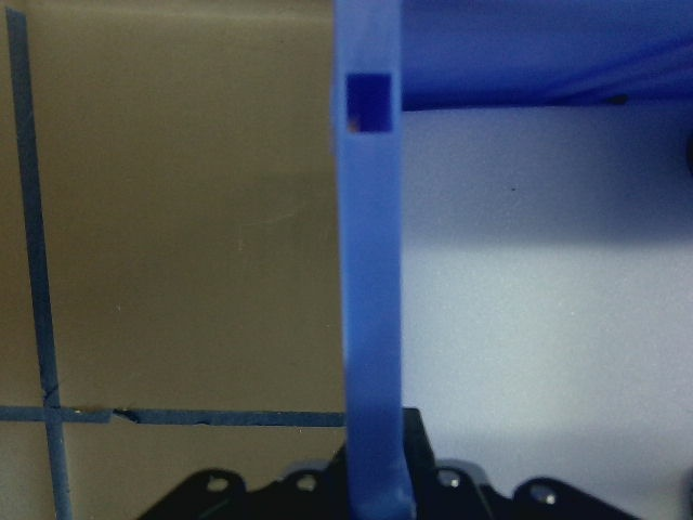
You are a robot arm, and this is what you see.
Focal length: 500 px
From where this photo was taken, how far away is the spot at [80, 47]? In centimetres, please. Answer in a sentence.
The spot at [80, 47] is at a depth of 26.7 centimetres.

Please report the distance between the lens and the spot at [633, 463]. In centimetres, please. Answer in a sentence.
Measured from the camera, the spot at [633, 463] is 23.4 centimetres away.

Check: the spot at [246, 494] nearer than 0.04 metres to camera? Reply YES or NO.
NO

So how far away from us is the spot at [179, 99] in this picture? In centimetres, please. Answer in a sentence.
The camera is separated from the spot at [179, 99] by 27.4 centimetres.

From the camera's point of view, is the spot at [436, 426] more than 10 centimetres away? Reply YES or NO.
YES

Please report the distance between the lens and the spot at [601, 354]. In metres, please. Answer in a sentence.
The spot at [601, 354] has a depth from the camera of 0.224 metres.

